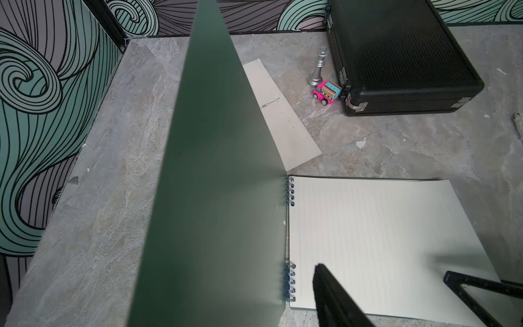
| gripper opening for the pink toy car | 0.045 m |
